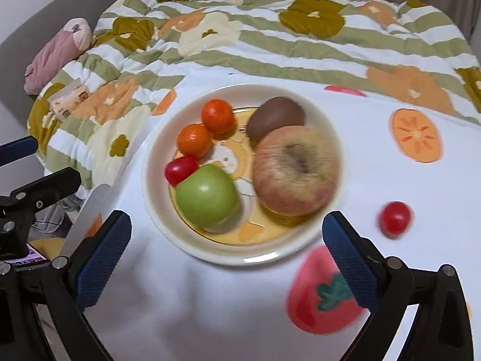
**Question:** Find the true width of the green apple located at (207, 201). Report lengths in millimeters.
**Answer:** approximately 48 millimeters

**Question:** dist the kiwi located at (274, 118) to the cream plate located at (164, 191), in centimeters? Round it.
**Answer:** approximately 13 centimeters

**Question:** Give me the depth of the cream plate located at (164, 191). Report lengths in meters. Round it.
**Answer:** approximately 0.23 meters

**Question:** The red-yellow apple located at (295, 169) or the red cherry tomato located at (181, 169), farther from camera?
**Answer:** the red cherry tomato

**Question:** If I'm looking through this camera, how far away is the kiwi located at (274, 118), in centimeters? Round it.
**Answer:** approximately 22 centimeters

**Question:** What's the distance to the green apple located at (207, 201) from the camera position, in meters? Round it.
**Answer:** approximately 0.17 meters

